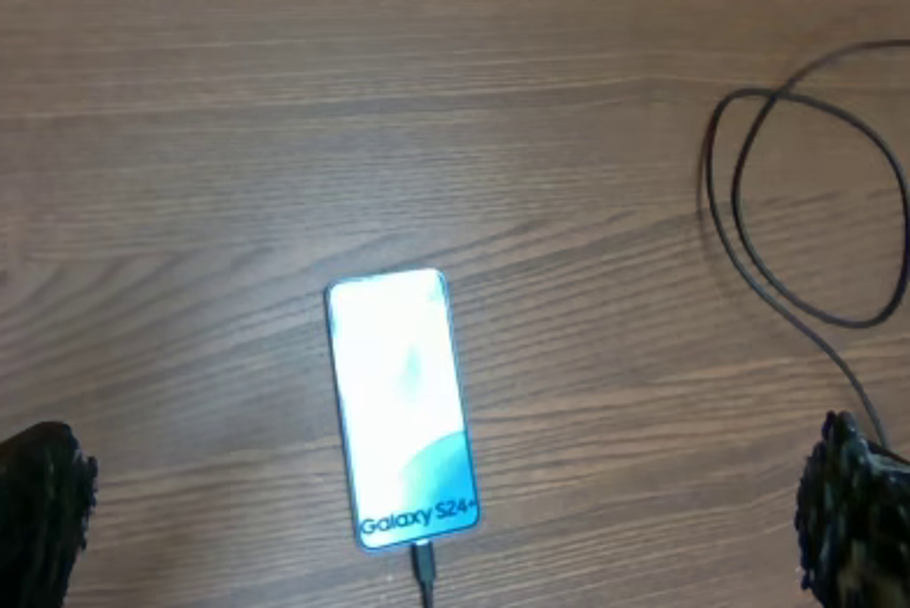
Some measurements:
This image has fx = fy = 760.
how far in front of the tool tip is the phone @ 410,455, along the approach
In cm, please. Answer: About 27.4 cm along the axis.
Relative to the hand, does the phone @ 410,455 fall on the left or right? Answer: Hmm, left.
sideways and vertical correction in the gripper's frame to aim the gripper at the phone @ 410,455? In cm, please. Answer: It's 2.7 cm to the left and 27.0 cm down in the gripper's frame.
